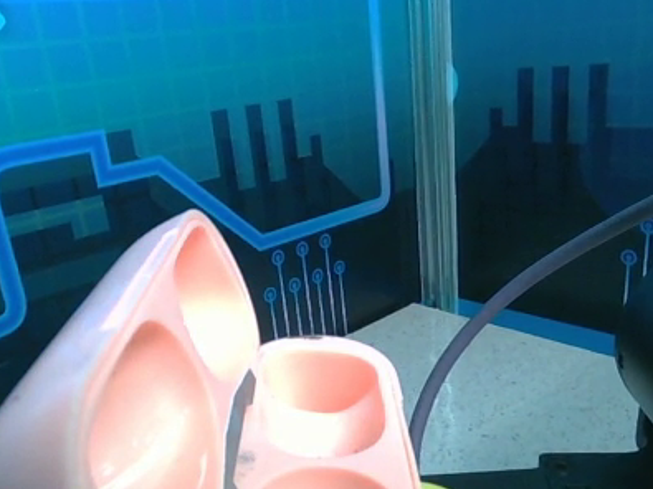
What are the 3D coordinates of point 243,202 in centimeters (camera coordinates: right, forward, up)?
(-8.9, 69.0, 4.4)

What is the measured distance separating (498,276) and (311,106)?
338mm

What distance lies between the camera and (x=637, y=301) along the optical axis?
0.166m

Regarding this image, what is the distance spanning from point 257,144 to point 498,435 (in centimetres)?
37.9

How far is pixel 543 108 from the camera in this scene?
757mm

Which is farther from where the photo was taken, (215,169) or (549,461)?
(215,169)

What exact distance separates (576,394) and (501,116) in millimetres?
348

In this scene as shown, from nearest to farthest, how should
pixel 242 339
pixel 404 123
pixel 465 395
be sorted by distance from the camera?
pixel 242 339, pixel 465 395, pixel 404 123

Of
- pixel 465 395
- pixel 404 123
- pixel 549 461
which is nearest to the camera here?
pixel 549 461

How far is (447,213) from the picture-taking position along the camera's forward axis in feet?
2.875

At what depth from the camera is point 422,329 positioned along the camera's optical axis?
806 mm

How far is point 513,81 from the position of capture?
2.547 feet

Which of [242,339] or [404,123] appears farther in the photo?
[404,123]

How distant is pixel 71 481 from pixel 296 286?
0.715 meters

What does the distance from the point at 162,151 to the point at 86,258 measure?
0.125 m

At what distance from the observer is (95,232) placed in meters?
0.581

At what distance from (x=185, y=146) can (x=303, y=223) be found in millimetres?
177

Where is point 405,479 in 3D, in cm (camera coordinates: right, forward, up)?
(0.8, 6.4, -2.4)

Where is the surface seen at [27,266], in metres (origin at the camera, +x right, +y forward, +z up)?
(-0.256, 0.542, -0.019)

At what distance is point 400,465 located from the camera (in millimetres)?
66

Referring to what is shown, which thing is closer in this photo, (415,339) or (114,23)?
(114,23)

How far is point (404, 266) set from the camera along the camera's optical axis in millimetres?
885

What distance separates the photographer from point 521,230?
81.8 cm
